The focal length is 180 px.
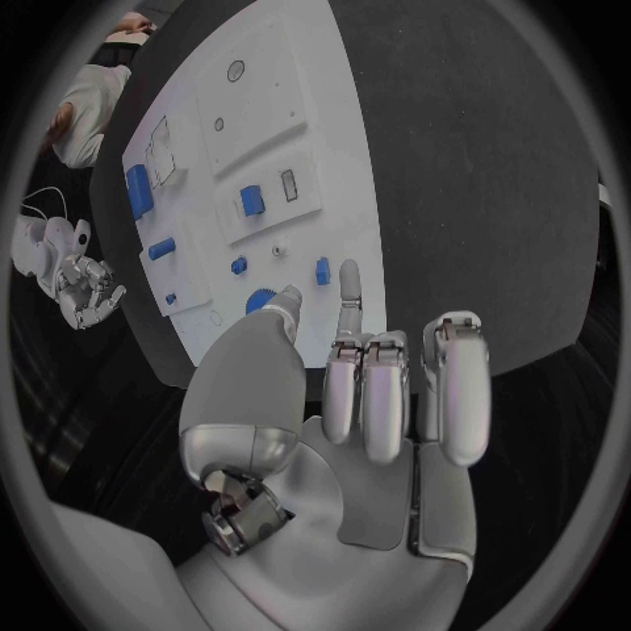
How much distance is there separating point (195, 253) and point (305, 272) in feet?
0.526

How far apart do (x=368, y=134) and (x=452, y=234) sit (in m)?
0.115

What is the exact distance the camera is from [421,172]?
0.129m

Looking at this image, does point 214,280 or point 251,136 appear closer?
point 251,136

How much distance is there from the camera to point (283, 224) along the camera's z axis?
17.4cm

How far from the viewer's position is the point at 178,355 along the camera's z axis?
0.347 metres

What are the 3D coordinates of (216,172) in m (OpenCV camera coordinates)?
(-0.110, -0.126, 0.152)

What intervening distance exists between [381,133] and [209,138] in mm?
179

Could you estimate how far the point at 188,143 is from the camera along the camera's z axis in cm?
14.6

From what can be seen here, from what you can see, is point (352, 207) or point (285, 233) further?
point (285, 233)

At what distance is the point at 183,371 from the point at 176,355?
0.141 feet

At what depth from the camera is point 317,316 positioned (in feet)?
0.693

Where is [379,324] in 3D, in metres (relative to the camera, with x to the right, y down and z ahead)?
(0.073, 0.007, 0.198)

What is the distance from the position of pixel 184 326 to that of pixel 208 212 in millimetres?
197

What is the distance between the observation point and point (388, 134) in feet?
0.399

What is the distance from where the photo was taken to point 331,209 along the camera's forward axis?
158 mm

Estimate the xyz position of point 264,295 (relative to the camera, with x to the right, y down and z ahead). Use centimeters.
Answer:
(-6.0, -2.0, 20.0)

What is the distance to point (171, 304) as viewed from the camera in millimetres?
243

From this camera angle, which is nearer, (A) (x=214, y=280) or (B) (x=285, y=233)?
(B) (x=285, y=233)

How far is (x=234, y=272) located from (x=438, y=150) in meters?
0.239

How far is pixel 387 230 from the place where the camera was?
0.523 feet
